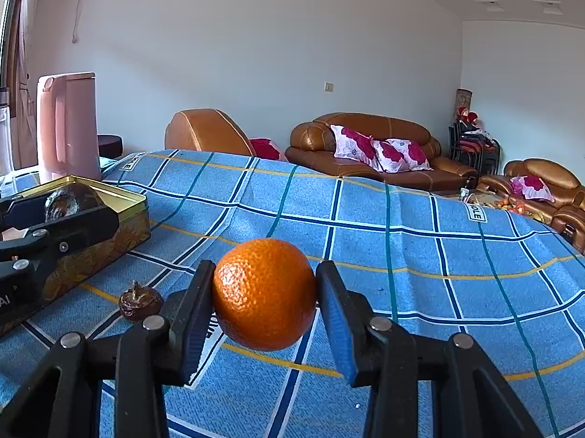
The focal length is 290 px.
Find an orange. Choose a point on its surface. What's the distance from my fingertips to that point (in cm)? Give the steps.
Where the fingertips would meet: at (266, 272), depth: about 12.9 cm
Orange: at (265, 284), depth: about 9.5 cm
Forward = object depth - fingertip depth = 9.5 - 12.9 = -3.4 cm
Right of the fingertips: about -0.1 cm
Down from the fingertips: about -0.6 cm
Total distance = sqrt(forward^2 + right^2 + down^2) = sqrt((-3.4)^2 + (-0.1)^2 + (-0.6)^2) = 3.5 cm
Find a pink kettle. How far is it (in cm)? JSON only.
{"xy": [67, 121], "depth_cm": 40.7}
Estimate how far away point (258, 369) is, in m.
0.179
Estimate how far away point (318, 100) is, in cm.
282.6
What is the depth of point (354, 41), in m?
2.726
